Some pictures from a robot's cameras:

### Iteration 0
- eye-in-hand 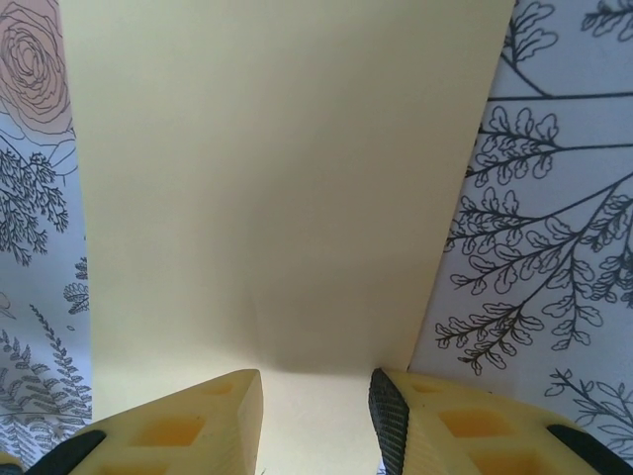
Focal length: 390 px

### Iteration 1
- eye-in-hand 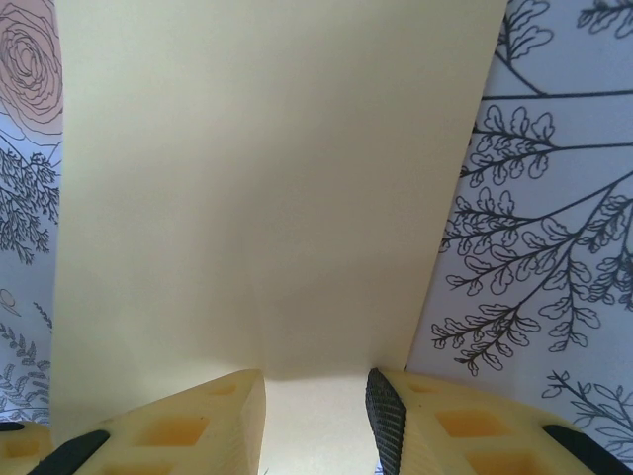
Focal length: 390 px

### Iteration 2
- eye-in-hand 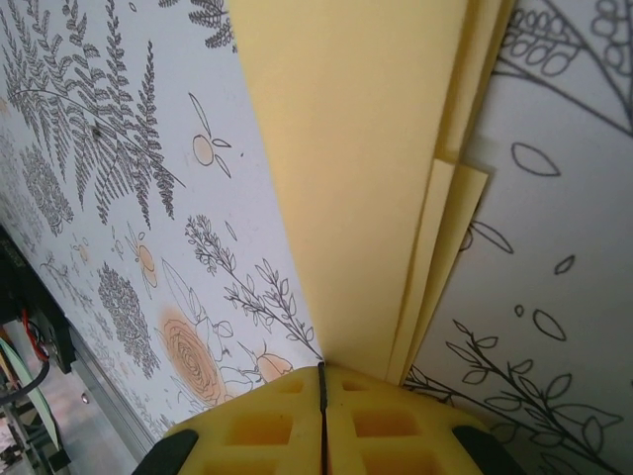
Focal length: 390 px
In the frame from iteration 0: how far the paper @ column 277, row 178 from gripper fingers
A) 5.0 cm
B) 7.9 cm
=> A) 5.0 cm
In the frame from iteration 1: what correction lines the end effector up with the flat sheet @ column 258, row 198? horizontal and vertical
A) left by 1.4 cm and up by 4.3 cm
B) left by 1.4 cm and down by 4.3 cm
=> A) left by 1.4 cm and up by 4.3 cm
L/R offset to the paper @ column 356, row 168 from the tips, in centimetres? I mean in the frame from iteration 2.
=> right by 0.5 cm
